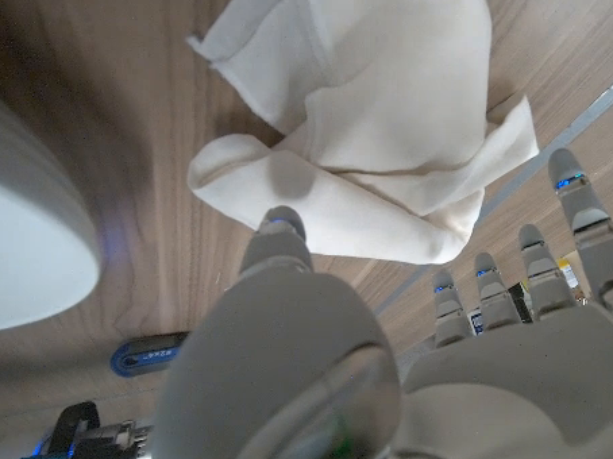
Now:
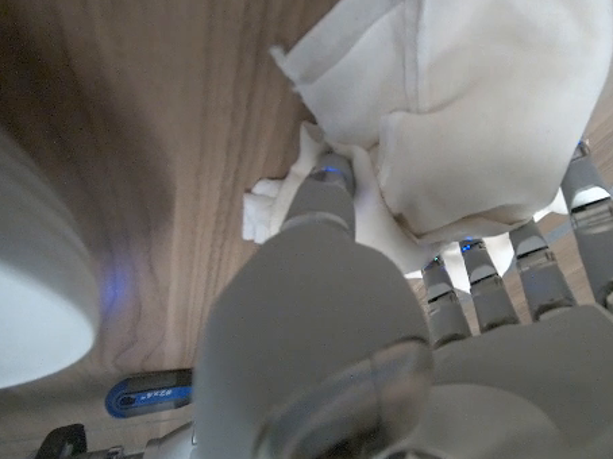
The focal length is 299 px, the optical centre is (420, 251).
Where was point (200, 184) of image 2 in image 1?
[174, 146]
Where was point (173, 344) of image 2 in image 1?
[167, 307]
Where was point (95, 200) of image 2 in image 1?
[81, 165]
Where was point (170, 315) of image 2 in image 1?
[162, 276]
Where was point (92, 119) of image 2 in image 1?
[71, 89]
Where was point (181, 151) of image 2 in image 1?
[153, 116]
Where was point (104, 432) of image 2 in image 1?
[113, 401]
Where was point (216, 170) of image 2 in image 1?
[187, 133]
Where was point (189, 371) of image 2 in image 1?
[186, 334]
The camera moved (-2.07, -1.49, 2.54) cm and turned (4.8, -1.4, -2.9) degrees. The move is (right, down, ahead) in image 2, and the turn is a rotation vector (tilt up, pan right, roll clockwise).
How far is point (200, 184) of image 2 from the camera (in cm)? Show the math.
Same point in image 1: (174, 146)
Lens distortion: small, but non-square pixels can throw off triangulation
Depth by eye ≈ 13.7 cm
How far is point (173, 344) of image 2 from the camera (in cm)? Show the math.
Same point in image 1: (167, 307)
Lens distortion: small, but non-square pixels can throw off triangulation
Depth by eye ≈ 26.2 cm
